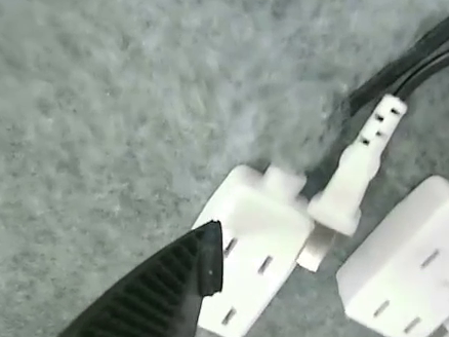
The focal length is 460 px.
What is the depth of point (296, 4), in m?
0.120
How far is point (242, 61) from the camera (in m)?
0.127
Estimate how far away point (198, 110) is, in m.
0.134
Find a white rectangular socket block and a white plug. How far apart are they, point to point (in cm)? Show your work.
White rectangular socket block: at (264, 219), depth ≈ 13.2 cm
White plug: at (332, 209), depth ≈ 12.9 cm
Offset in the image plane ≈ 1.9 cm
Depth offset = 13.2 - 12.9 = 0.3 cm
Total distance = √(offset in the image plane² + depth offset²) = √(1.9² + 0.3²) = 1.9 cm
